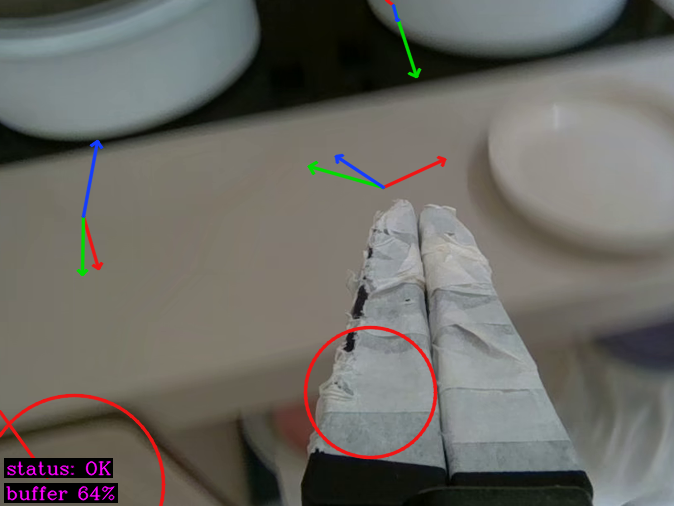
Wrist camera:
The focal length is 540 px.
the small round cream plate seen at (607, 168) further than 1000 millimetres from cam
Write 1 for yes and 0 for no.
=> 0
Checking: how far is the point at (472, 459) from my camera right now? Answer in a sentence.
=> From the lens, the point at (472, 459) is about 77 millimetres away.
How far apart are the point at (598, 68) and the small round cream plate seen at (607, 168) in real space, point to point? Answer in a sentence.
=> The real-world distance between the point at (598, 68) and the small round cream plate seen at (607, 168) is approximately 160 millimetres.
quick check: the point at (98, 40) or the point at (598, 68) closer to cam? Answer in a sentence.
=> The nearer to the camera, of the point at (98, 40) and the point at (598, 68), is the point at (98, 40).
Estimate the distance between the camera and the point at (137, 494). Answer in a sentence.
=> Measured from the camera, the point at (137, 494) is 522 millimetres away.
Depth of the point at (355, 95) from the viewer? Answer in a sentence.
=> The z-distance from the camera to the point at (355, 95) is 566 millimetres.
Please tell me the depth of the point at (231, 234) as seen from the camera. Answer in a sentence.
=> In this image, the depth of the point at (231, 234) is roughly 466 millimetres.
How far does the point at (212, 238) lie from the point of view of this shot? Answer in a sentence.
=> The point at (212, 238) has a depth from the camera of 466 millimetres.
